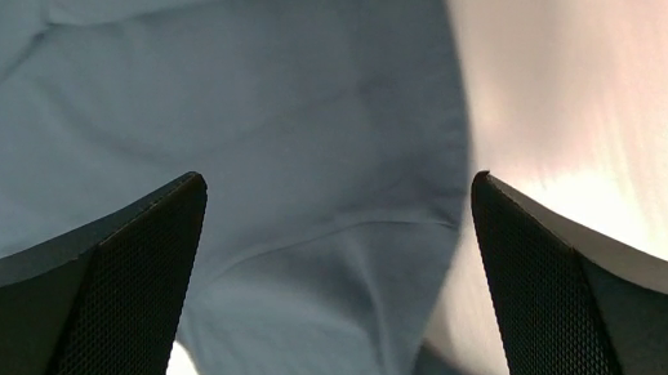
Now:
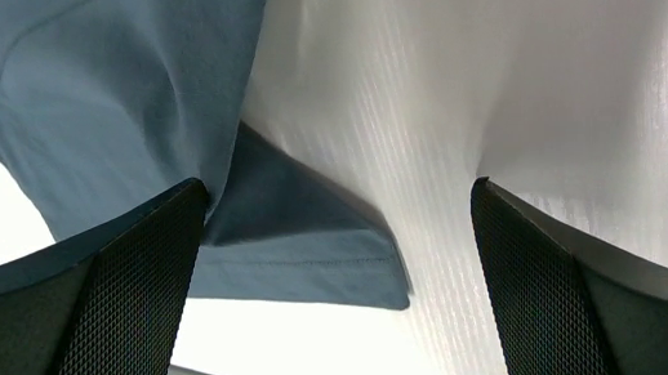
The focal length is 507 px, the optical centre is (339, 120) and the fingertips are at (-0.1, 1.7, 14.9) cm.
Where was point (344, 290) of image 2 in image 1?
out of view
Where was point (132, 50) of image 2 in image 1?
[347, 283]
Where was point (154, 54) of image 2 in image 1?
[365, 289]
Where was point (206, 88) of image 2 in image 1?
[402, 320]
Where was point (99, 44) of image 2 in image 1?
[316, 275]
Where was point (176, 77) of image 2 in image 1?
[382, 308]
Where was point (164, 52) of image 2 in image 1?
[374, 289]
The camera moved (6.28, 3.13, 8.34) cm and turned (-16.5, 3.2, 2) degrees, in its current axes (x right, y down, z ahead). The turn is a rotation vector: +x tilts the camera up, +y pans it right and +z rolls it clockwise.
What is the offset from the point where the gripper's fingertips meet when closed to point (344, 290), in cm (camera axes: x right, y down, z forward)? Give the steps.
In image 1: out of view, so can't triangulate
Depth ≈ 20.2 cm
Right of the camera = (x − centre x) × depth ÷ focal length = (344 − 339) × 20.2 ÷ 507 = 0.2 cm
Down from the camera = (y − centre y) × depth ÷ focal length = (290 − 120) × 20.2 ÷ 507 = 6.8 cm
Offset = (right, down, depth) − fingertips = (0.2, 6.8, 20.2) − (-0.1, 1.7, 14.9) = (0.3, 5.1, 5.3) cm
Would closing now pinch that exact spot? no
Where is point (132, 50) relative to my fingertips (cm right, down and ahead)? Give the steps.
In image 1: (347, 283)
Lens distortion: small
With the camera's turn undone = (347, 283) rotated by (16.5, -3.2, -2) degrees = (322, 132)
Disparity in x = 322 − 132 = 190 px
Pixels from centre = 322 − 339 = -17 px
Depth = (focal length × move right − pixels from centre × move ahead) ÷ disparity = (507 × 6.28 − (-17) × 8.34) ÷ 190 = (3183.96 − (-141.78)) ÷ 190 = 3325.74 ÷ 190 = 17.5 cm
Right of the camera = (x − centre x) × depth ÷ focal length = (132 − 339) × 17.5 ÷ 507 = -7.1 cm
Down from the camera = (y − centre y) × depth ÷ focal length = (50 − 120) × 17.5 ÷ 507 = -2.4 cm
Offset = (right, down, depth) − fingertips = (-7.1, -2.4, 17.5) − (-0.1, 1.7, 14.9) = (-7.0, -4.1, 2.6) cm
Would closing now pinch that exact spot? no
